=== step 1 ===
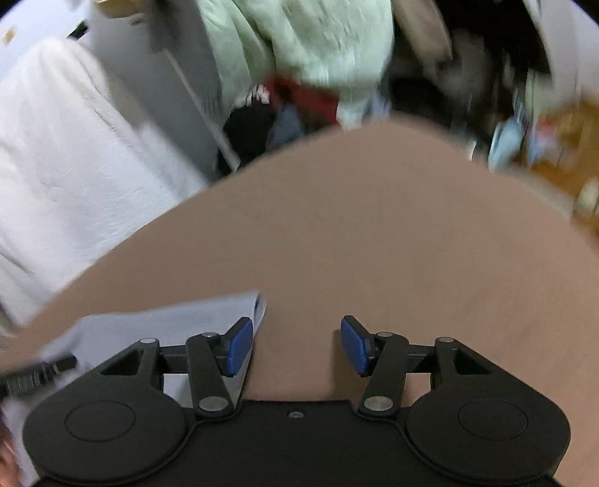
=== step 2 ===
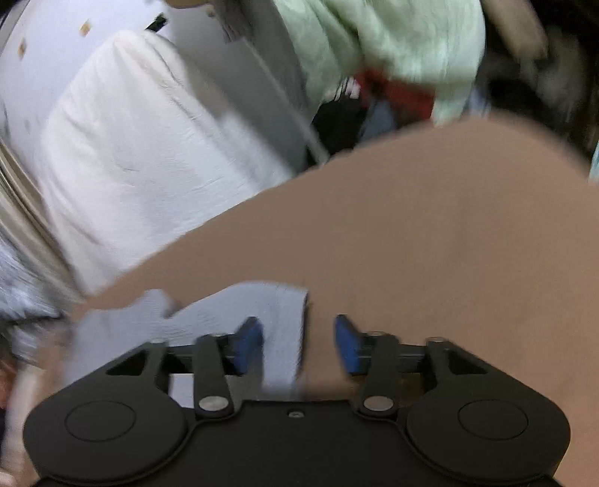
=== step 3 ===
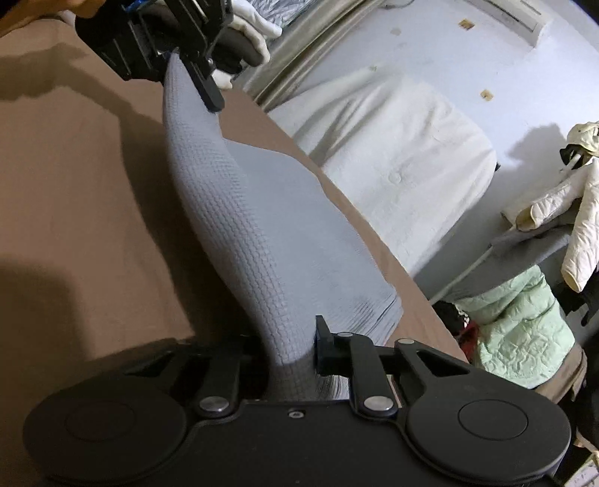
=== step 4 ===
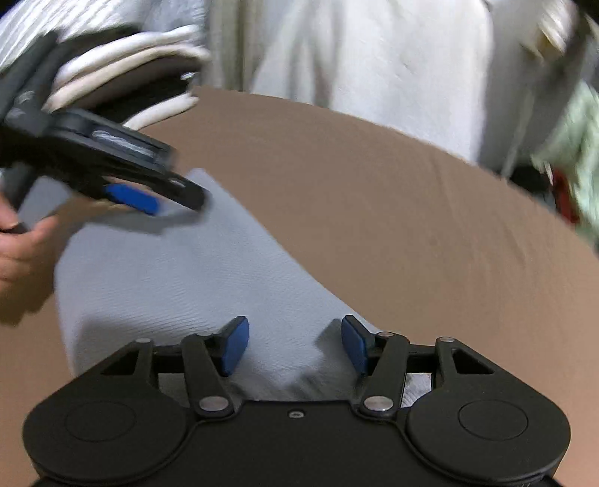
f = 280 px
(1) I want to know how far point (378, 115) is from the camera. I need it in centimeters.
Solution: ~68.1 cm
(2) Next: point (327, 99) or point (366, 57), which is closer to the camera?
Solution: point (366, 57)
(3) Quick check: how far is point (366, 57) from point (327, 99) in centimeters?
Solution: ~18.1 cm
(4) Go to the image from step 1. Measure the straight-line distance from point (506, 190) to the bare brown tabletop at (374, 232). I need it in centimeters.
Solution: ~13.6 cm
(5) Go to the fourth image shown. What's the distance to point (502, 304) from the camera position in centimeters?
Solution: ~20.0 cm
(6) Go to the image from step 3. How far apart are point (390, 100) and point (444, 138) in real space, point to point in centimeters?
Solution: ~22.3 cm
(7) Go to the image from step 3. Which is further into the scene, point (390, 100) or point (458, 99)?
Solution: point (458, 99)
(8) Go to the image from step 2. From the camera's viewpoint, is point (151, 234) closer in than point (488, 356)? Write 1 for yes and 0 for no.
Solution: 0
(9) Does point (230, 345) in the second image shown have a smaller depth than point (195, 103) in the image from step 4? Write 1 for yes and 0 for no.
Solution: 1
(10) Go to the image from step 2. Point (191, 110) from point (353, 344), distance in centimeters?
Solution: ~58.4 cm
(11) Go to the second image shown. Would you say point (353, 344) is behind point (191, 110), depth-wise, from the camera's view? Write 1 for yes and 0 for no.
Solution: 0
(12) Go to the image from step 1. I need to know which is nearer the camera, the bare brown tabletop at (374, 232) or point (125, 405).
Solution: point (125, 405)
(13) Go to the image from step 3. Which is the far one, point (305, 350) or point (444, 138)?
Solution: point (444, 138)
